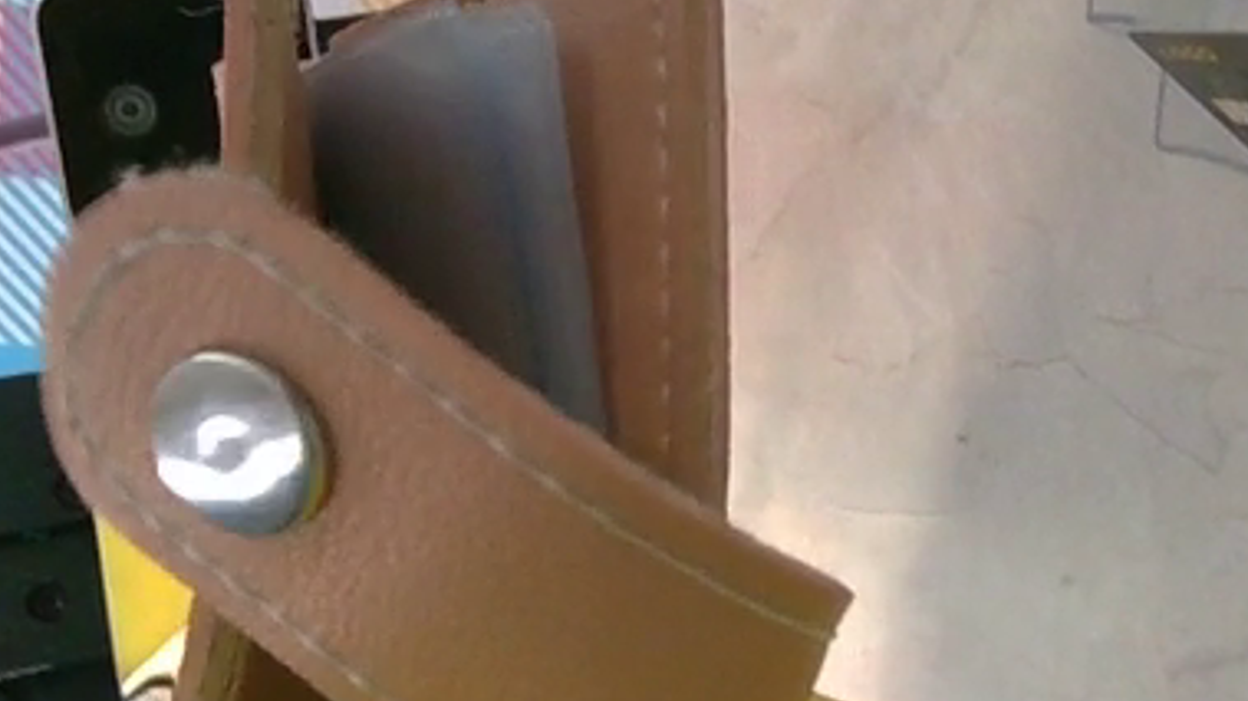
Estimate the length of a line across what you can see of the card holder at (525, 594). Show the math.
Actual span ≈ 3.7 cm
Edge pixels: (109, 518), (722, 392)
Span in pixels = √((722 − 109)² + (518 − 392)²) = 626 px
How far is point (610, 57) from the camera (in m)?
0.083
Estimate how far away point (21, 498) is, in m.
0.188
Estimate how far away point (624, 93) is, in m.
0.082
